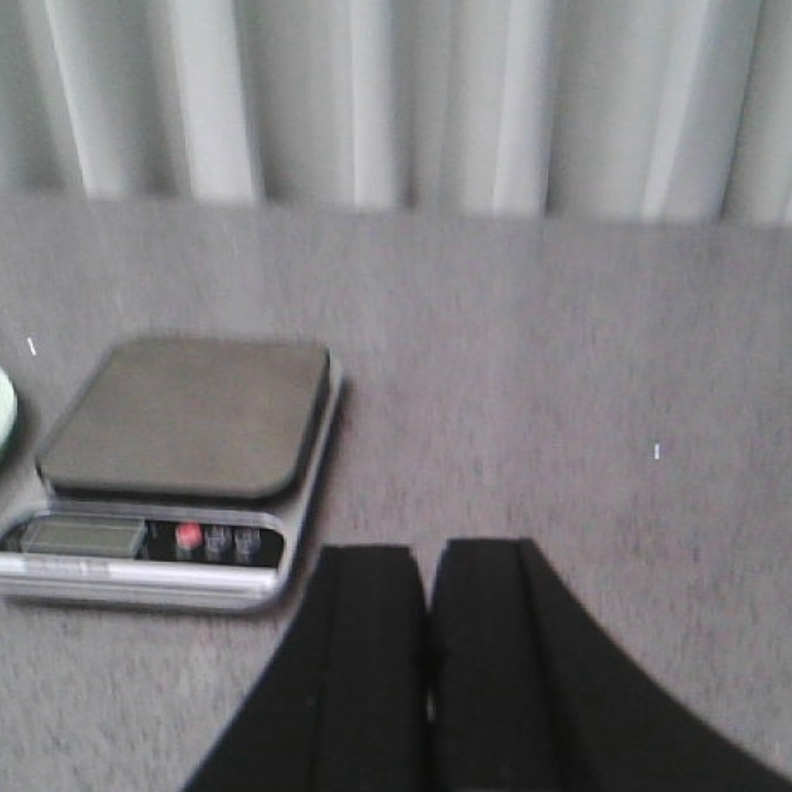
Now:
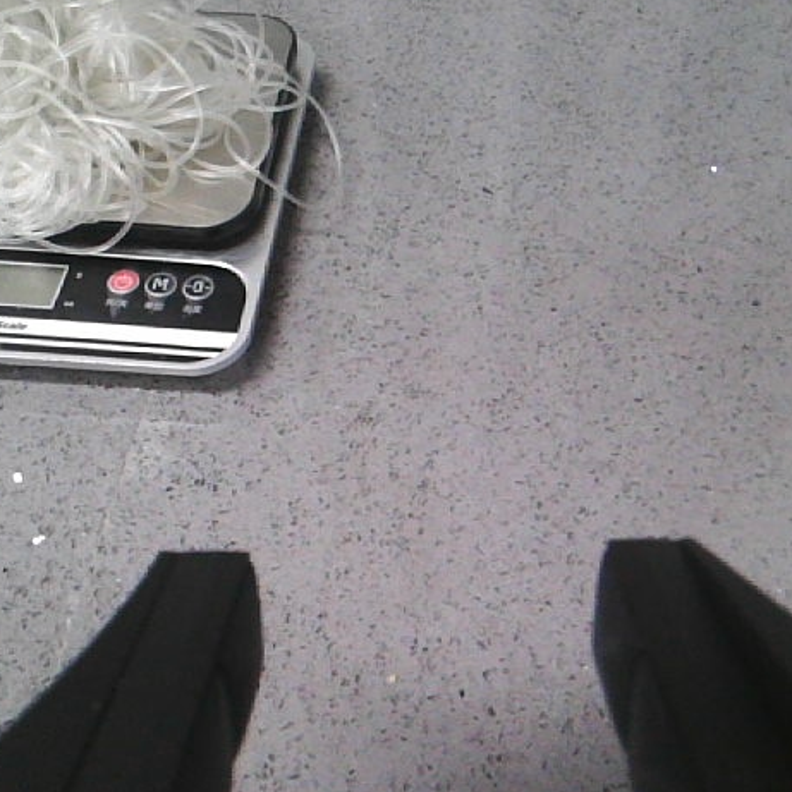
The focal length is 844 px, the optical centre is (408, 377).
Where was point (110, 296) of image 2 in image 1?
[177, 541]
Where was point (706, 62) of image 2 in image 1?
[647, 374]
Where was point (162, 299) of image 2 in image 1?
[218, 544]
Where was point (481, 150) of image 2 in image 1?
[471, 438]
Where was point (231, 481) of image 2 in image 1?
hidden
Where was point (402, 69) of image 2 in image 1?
[410, 377]
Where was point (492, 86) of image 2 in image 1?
[480, 390]
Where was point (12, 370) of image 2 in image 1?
[90, 604]
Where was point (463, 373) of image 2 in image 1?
hidden
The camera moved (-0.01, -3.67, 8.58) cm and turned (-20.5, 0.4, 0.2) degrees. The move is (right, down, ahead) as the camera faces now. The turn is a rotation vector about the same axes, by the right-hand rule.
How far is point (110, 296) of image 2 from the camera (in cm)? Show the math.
Same point in image 1: (177, 541)
Lens distortion: small
Without the rotation = (177, 541) rotated by (20.5, -0.4, -0.2) degrees = (172, 237)
Shift in x = 172 - 110 = 62 px
Pixels from centre = 172 - 408 = -236 px
Depth = (focal length * move right - pixels from centre * move ahead) / shift = (844 * (-0.01) - (-236) * 8.58) / 62 = (-8.44 - (-2024.88)) / 62 = 2016.44 / 62 = 32.5 cm
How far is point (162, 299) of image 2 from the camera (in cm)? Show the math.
Same point in image 1: (218, 544)
Lens distortion: small
Without the rotation = (218, 544) rotated by (20.5, -0.4, -0.2) degrees = (213, 239)
Shift in y = 239 - 299 = -60 px
Pixels from centre = 239 - 377 = -138 px
Depth = (focal length * move down - pixels from centre * move ahead) / shift = (844 * (-3.67) - (-138) * 8.58) / (-60) = (-3097.48 - (-1184.04)) / (-60) = -1913.44 / (-60) = 31.9 cm
